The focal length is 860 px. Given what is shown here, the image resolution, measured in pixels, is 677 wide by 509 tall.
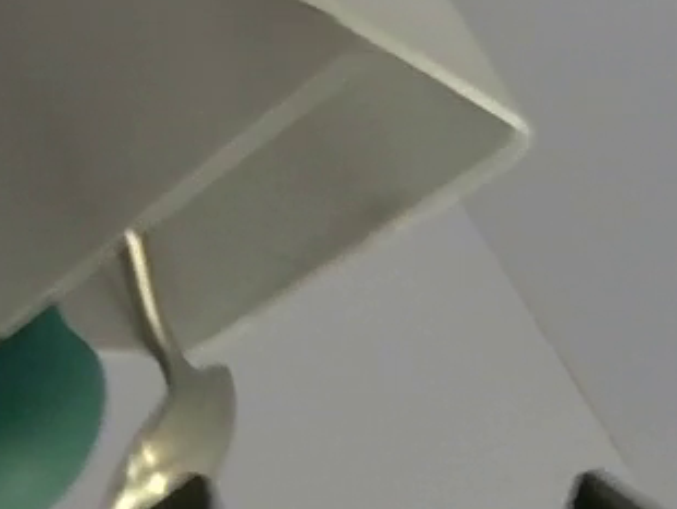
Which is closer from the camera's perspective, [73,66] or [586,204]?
[73,66]

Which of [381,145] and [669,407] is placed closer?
[381,145]

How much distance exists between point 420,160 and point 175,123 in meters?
0.05

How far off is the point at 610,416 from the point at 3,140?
509 millimetres

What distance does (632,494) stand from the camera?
0.357 ft

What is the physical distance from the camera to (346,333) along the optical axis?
51.8 cm

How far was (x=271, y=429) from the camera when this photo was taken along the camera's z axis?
480 millimetres

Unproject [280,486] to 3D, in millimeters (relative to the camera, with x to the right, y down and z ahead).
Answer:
(-32, 129, 472)

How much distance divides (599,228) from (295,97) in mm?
410

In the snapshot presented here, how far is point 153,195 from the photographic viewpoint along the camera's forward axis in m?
0.14

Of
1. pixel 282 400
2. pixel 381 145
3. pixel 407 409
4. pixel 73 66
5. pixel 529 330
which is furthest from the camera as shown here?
pixel 529 330

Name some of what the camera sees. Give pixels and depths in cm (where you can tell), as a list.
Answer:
- silver spoon [173,422]
- container [116,81]: 13.5 cm
- teal spoon [7,433]: 15.9 cm

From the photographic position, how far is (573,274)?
1.765 feet

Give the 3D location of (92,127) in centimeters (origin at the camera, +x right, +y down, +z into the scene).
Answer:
(-3.8, -1.9, 13.8)

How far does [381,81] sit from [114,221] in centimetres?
5.7

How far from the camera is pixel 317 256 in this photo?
179mm

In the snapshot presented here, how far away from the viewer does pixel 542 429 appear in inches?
22.21

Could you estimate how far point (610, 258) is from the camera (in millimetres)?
508
